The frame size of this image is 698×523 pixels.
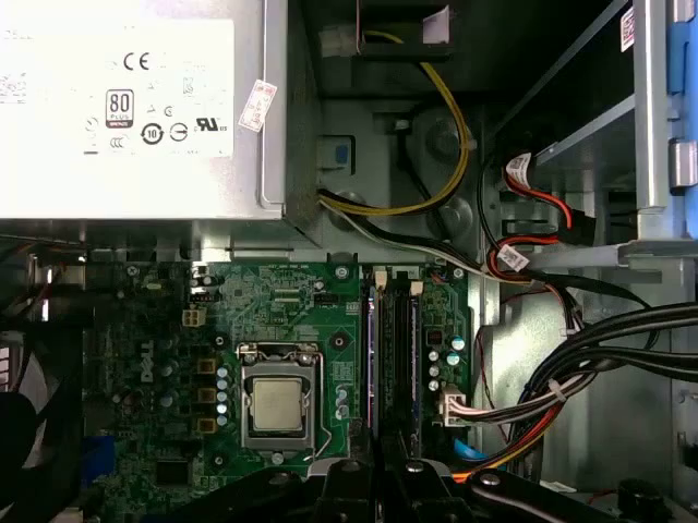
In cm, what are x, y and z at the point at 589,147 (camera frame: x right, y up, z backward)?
(10.1, 5.0, -17.9)

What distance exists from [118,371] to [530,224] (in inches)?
10.93

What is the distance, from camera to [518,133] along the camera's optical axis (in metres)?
0.237

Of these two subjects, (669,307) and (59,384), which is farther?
(59,384)

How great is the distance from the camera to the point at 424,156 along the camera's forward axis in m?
0.282

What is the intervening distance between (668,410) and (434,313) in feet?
0.578

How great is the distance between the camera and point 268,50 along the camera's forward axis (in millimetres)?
131

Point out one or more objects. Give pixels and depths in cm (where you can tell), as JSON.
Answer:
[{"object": "processor socket", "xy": [278, 403], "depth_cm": 26.3}, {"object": "ram", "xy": [373, 360]}]

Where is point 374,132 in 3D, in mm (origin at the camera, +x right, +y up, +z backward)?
(18, 89, -283)

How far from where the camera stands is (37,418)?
0.197 metres

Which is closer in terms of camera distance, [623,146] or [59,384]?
[623,146]

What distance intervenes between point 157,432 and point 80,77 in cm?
21.6

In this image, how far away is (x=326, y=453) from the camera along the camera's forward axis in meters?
0.266

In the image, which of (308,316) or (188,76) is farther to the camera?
(308,316)

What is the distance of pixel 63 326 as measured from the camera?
213mm

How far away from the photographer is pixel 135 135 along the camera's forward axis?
131mm

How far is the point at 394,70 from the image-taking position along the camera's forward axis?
0.779 feet

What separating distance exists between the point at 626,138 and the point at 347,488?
16.2cm
